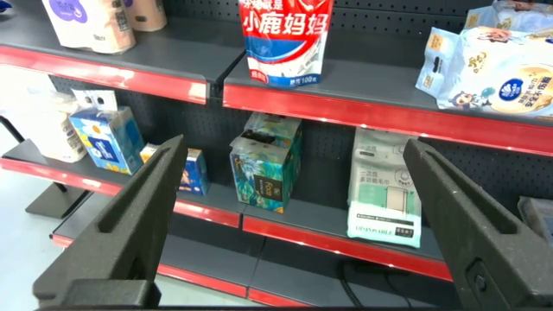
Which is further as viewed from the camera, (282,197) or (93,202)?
(93,202)

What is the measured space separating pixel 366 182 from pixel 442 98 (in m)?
0.328

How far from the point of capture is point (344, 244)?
704mm

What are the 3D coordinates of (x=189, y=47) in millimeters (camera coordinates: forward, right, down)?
(585, -181, -232)

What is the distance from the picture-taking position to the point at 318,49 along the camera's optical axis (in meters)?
0.458

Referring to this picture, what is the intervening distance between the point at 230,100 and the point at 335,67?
20.7 cm

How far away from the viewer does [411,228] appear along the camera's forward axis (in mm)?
691

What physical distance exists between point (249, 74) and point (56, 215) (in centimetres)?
119.5

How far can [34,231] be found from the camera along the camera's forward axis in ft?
3.870

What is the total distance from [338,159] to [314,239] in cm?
28.9

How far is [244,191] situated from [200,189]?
0.413 feet

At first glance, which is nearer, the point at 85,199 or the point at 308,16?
the point at 308,16

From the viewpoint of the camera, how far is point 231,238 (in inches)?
42.01

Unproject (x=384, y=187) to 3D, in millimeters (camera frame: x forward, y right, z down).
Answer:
(722, 268, 66)

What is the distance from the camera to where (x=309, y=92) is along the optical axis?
1.545 feet

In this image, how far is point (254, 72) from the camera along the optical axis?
19.59 inches

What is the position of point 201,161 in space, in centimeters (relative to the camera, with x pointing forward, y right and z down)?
(74.2, -19.7, 0.3)

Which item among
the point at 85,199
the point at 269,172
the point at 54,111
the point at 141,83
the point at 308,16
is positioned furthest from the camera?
the point at 85,199

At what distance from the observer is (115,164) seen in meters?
0.806

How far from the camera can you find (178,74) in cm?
50.2

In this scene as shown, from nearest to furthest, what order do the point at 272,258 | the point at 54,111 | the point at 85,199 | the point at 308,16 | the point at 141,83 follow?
the point at 308,16
the point at 141,83
the point at 54,111
the point at 272,258
the point at 85,199

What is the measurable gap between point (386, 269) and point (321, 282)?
0.793 ft

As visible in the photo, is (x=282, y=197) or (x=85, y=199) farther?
(x=85, y=199)
